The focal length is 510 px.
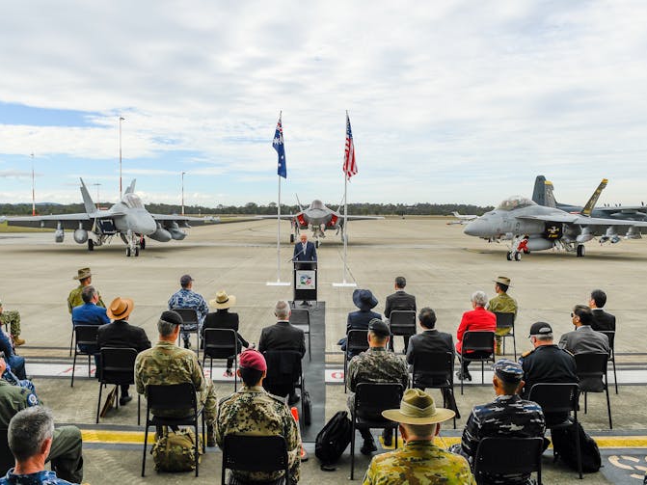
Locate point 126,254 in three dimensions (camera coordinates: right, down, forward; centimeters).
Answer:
(-1044, 62, 2731)

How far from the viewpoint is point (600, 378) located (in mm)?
5857

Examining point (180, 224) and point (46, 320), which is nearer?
point (46, 320)

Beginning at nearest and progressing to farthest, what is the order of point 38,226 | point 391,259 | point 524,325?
point 524,325 → point 391,259 → point 38,226

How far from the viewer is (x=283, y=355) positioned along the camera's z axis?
5.71 meters

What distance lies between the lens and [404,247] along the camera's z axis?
1352 inches

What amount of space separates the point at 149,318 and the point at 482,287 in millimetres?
10211

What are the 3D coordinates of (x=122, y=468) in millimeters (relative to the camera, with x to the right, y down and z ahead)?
(-1923, 2166, 4934)

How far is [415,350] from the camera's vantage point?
5958 mm

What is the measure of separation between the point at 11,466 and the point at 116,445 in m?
1.75

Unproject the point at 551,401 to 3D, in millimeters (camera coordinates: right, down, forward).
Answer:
(2170, 1518, 4844)

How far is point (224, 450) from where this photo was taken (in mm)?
3733

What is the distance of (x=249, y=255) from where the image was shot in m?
27.2

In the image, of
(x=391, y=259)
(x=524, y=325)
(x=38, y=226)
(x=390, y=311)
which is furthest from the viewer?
(x=38, y=226)

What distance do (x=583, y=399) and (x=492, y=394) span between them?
1.21 meters

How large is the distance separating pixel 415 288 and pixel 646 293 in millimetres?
6967

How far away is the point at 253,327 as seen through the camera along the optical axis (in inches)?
423

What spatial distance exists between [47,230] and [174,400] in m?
78.6

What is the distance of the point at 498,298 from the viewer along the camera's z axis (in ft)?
28.0

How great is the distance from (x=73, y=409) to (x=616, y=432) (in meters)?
6.47

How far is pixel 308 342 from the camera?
31.1 ft

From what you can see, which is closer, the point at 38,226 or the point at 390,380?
the point at 390,380

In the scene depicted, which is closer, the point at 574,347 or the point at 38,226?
the point at 574,347
